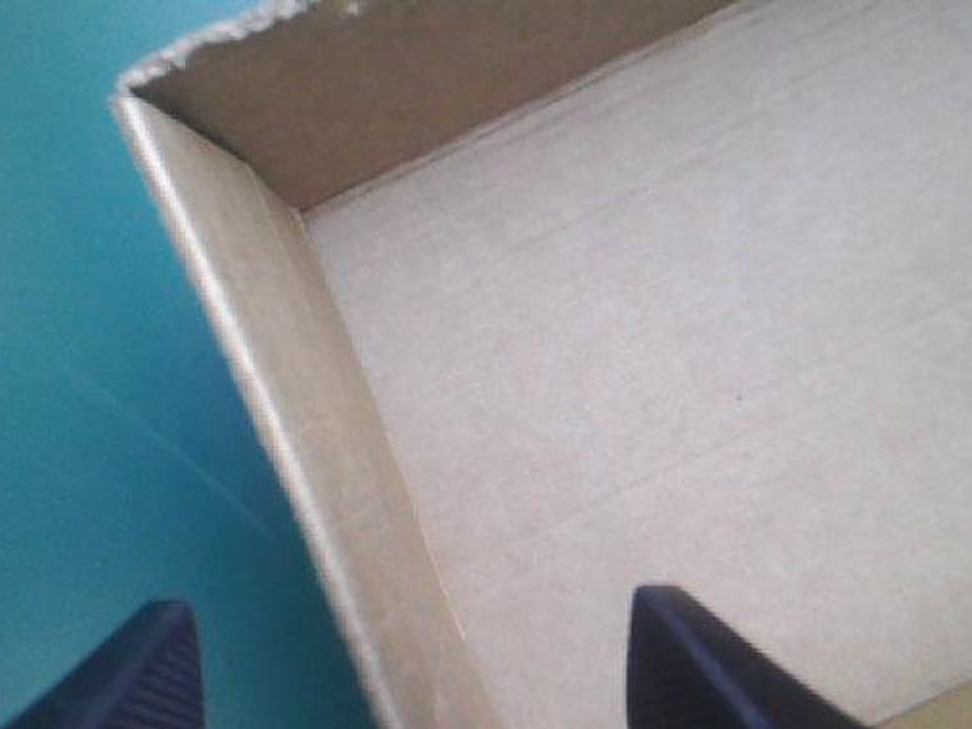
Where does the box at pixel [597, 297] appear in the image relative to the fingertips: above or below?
The box at pixel [597, 297] appears above the fingertips in the image.

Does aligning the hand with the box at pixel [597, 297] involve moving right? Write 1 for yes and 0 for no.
1

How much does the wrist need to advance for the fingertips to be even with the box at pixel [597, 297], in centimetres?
I'd say 13.8 cm.

